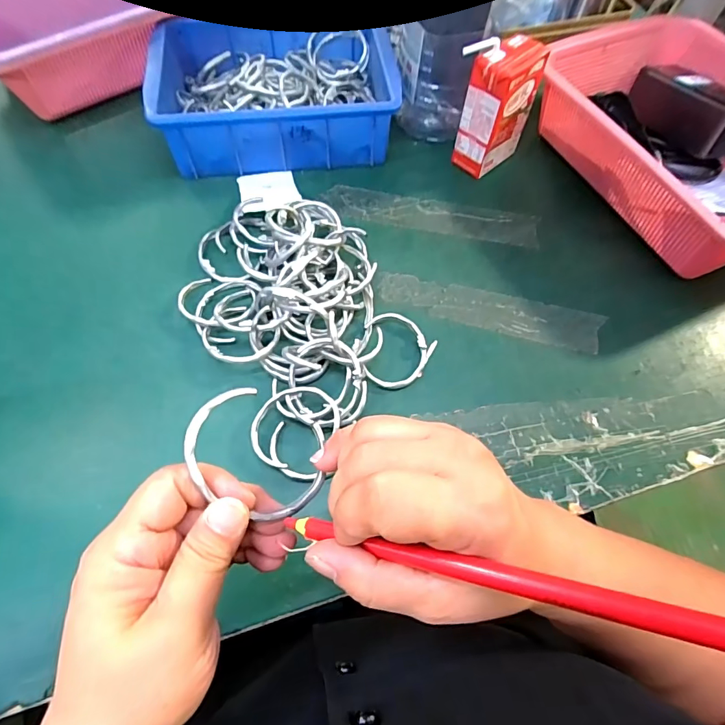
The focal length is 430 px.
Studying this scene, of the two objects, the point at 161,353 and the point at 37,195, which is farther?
the point at 37,195

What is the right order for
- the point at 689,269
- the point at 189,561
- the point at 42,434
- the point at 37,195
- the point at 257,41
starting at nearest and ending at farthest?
the point at 189,561 → the point at 42,434 → the point at 689,269 → the point at 37,195 → the point at 257,41

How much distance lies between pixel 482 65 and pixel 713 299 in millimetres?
304

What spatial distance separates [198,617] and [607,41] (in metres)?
0.617

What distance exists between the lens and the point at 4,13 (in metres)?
0.518

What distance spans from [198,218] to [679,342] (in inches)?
18.33

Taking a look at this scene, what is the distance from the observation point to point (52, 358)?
0.359 m

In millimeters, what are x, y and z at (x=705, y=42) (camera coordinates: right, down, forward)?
(366, -341, 456)

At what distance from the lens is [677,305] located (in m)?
0.397

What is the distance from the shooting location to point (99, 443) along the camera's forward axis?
0.331 metres

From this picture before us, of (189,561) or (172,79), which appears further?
(172,79)

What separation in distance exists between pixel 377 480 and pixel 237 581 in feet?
0.621

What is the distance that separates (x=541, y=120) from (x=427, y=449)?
1.515 ft

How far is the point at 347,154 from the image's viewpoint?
451mm

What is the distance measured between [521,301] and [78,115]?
0.537 metres

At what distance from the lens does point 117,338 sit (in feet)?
1.222

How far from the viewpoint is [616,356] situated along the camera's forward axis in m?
0.373

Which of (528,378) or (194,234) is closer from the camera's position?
(528,378)

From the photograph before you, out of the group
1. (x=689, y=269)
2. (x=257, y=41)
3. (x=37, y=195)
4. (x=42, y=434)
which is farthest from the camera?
(x=257, y=41)

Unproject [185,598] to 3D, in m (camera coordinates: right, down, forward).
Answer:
(-0.068, 0.090, 0.164)

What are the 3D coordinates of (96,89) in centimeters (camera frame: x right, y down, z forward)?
(-29.3, -30.2, 47.0)

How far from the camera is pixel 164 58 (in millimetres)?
431

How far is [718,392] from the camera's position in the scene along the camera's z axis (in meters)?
0.357
